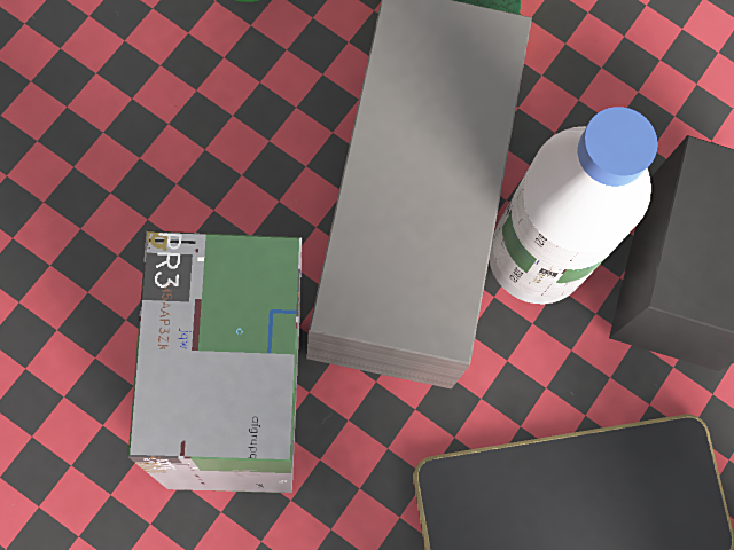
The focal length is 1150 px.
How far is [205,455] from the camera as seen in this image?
44.2 centimetres

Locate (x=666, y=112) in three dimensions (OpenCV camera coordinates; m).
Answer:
(0.170, -0.092, 0.654)

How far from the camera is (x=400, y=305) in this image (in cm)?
54.4

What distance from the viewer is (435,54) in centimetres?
57.9

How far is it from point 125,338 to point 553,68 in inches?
11.10

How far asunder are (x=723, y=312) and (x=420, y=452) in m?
0.167

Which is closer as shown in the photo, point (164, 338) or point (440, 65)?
point (164, 338)

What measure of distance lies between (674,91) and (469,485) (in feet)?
0.842

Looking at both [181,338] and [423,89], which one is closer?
[181,338]

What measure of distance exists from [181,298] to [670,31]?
359 mm

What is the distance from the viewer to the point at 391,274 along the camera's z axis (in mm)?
547

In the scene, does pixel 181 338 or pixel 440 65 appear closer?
pixel 181 338

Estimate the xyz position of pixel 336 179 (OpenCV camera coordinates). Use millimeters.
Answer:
(-17, -52, 631)

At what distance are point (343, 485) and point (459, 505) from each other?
0.195ft

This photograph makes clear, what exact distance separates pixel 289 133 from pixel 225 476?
212 millimetres

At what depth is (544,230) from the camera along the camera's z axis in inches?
20.48

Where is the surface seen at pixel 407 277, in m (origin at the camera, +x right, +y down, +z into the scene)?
(0.019, 0.001, 0.547)

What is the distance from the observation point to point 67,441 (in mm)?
585

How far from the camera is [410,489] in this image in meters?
0.589

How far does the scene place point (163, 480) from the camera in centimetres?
53.4

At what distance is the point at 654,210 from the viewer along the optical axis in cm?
59.8
